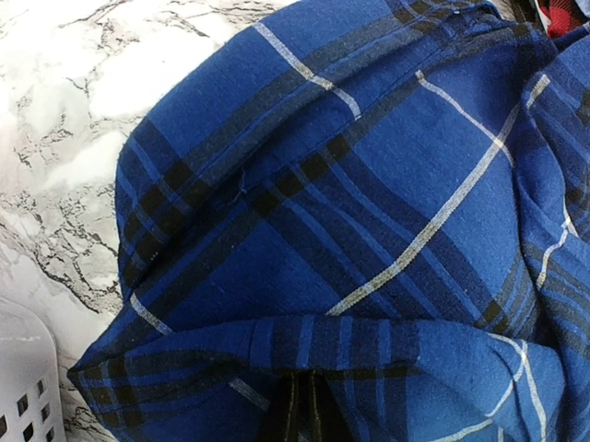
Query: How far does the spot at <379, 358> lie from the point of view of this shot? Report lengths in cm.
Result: 8.1
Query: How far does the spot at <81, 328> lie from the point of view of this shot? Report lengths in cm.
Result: 9.3
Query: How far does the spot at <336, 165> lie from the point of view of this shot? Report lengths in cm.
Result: 9.2
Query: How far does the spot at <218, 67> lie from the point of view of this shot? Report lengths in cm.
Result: 8.0
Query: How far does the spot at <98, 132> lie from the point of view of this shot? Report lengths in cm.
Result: 9.8
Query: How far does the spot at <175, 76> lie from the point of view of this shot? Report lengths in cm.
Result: 10.2
